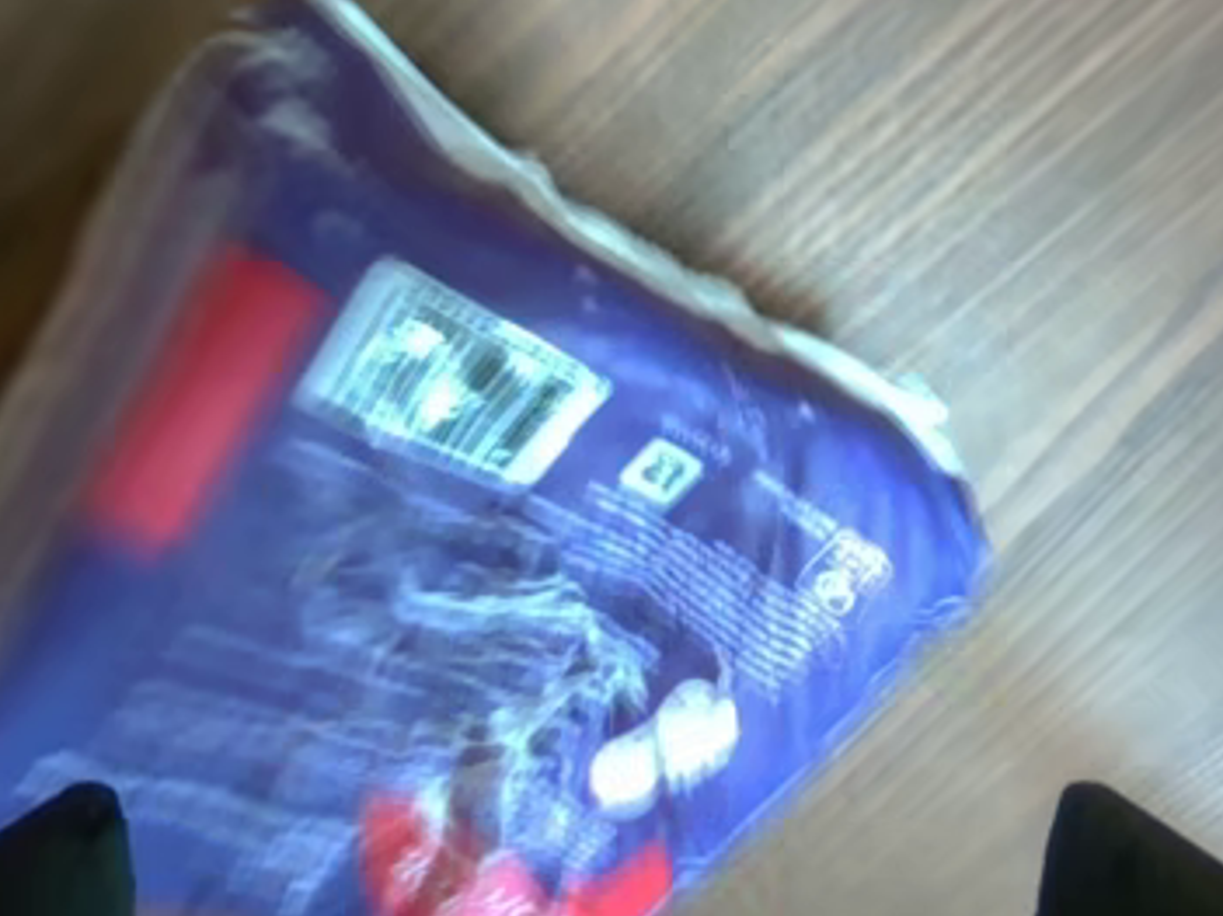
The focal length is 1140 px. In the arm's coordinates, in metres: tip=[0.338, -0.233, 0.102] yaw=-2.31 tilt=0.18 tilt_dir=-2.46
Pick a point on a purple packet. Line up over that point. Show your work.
Purple packet: pixel (458, 559)
Spot straight below the gripper: (486, 535)
Error right in the image ~ -0.003 m
Error up in the image ~ -0.003 m
Image right, in the arm's axes = (cos(yaw), sin(yaw)) = (cos(-2.31), sin(-2.31)) = (-0.674, -0.739)
Image up, in the arm's axes = (-sin(yaw), cos(yaw)) = (0.739, -0.674)
Move = error right * image right + error up * image up = -0.003 * (-0.674, -0.739) + (-0.003) * (0.739, -0.674) = (0.000, 0.004) m
New position = tip + move = (0.338, -0.233) + (0.000, 0.004) = (0.338, -0.229) m
Distance to move = sqrt(0.000**2 + 0.004**2) = 0.004 m
Lined up before the move (within 0.02 m)? 0.004 < 0.02, so yes
